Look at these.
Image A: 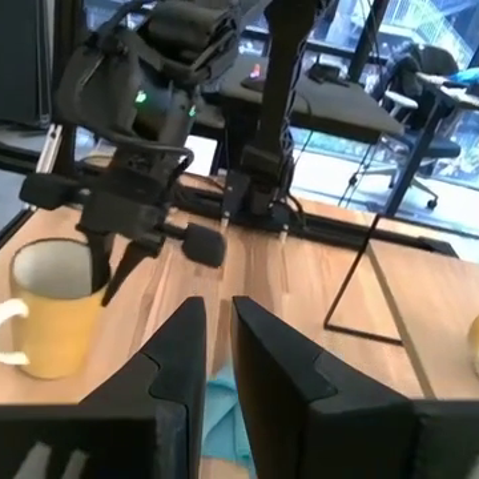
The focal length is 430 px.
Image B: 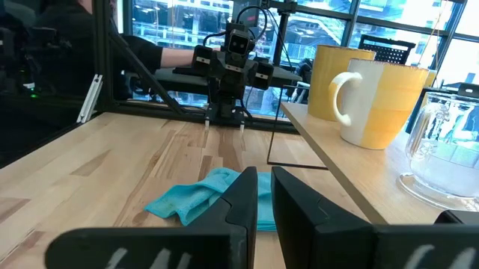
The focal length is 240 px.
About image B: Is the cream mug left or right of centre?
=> Right
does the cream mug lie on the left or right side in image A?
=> Left
